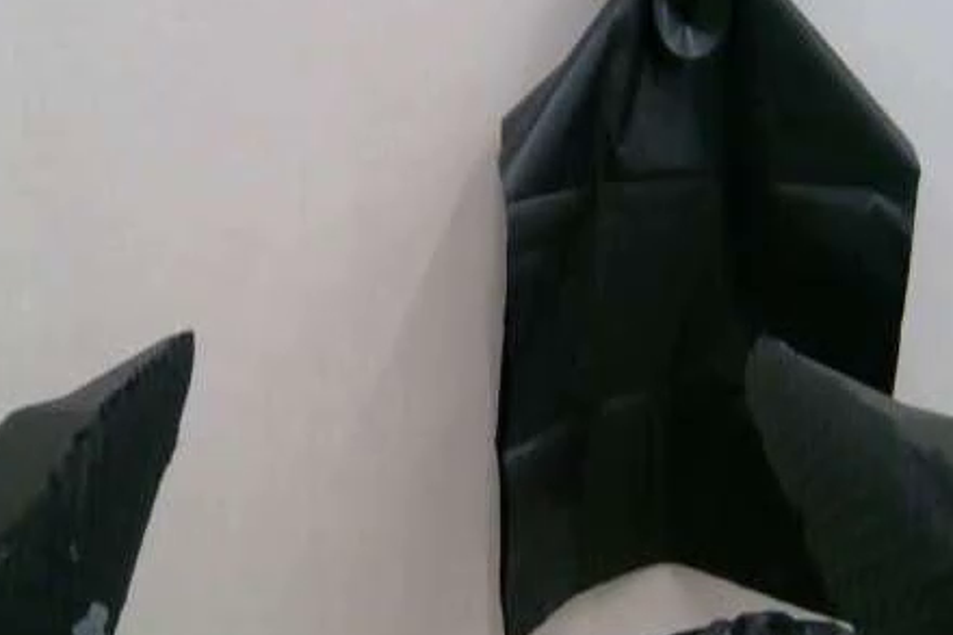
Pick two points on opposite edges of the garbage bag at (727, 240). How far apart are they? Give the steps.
True size: about 26.1 cm
Edge pixels: (508, 237), (911, 243)
Size in the image = sqrt((911 - 508)^2 + (243 - 237)^2) = 403 px
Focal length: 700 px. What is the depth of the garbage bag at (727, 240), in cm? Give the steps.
Depth = focal length * true size / size in the image = 700 * 26.1 / 403 = 45.3 cm
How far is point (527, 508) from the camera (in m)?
0.475
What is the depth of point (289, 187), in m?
0.472
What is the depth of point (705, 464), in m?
0.533
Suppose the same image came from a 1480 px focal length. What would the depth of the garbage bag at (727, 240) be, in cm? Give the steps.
Depth = focal length * true size / size in the image = 1480 * 26.1 / 403 = 95.9 cm
